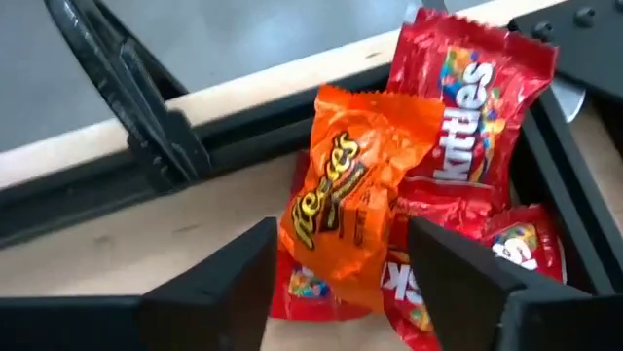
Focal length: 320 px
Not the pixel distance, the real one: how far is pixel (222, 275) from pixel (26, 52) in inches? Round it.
Approx. 56 inches.
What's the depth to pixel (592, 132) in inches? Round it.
Approx. 6 inches.
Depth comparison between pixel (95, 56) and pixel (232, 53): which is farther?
Pixel (232, 53).
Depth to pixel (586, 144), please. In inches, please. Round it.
Approx. 6 inches.
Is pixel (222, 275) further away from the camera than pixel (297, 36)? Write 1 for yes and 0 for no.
0
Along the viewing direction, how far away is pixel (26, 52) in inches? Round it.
Approx. 41 inches.
